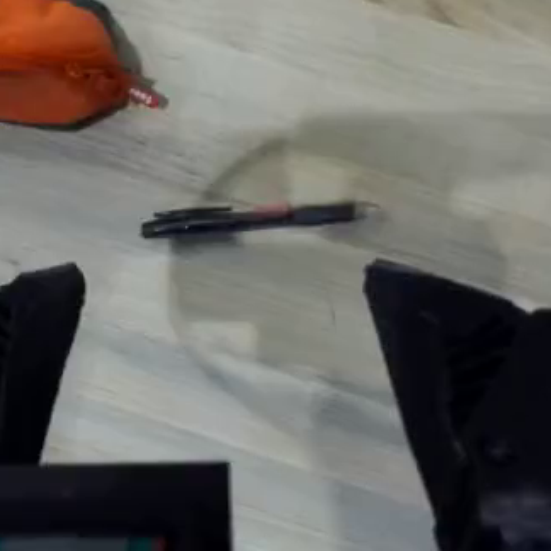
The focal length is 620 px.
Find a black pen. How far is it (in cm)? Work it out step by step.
Pixel: (206, 220)
Endpoints: (143, 225), (368, 210)
Size in pixels = sqrt((368 - 143)^2 + (225 - 210)^2) = 225 px
Real size ≈ 13.5 cm
Distance from the camera = focal length * real size / size in pixels = 620 * 13.5 / 225 = 37.2 cm
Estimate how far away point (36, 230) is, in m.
0.391
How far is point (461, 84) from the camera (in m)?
0.354
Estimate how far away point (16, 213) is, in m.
0.391
